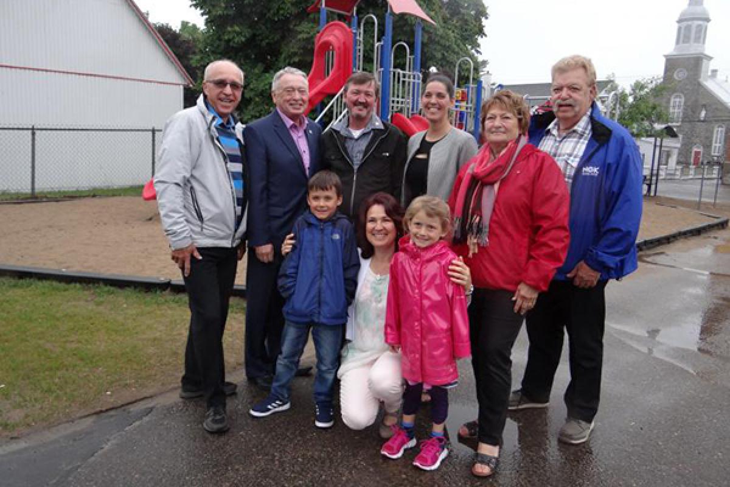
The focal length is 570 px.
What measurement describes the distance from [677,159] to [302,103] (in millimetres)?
68001

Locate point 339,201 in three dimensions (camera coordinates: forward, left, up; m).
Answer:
(3.67, 0.16, 0.27)

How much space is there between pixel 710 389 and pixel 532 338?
5.40 ft

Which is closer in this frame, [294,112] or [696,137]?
[294,112]

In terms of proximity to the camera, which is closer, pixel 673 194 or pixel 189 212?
pixel 189 212

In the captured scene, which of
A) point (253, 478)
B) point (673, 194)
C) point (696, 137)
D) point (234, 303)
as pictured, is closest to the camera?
point (253, 478)

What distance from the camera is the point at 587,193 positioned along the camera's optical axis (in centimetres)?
329

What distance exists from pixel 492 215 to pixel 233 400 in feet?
7.19

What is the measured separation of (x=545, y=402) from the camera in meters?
4.03

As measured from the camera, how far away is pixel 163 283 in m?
6.29

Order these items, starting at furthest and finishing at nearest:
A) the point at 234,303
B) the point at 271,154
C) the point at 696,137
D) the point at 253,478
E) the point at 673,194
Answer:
the point at 696,137 → the point at 673,194 → the point at 234,303 → the point at 271,154 → the point at 253,478

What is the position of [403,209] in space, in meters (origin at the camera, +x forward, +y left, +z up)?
(3.61, -0.24, 0.21)

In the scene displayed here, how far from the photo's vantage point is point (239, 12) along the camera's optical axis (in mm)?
17359

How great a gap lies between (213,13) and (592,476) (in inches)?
677

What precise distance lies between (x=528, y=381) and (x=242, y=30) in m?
15.8

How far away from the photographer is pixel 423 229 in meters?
3.15

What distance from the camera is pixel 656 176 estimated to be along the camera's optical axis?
2252 cm

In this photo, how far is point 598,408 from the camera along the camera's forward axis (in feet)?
13.2

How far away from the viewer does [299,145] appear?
13.0 ft

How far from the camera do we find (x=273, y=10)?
16938mm

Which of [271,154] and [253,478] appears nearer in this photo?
[253,478]

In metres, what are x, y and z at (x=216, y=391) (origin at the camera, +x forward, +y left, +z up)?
(3.56, 0.92, -0.91)

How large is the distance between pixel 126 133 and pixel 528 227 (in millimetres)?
20407
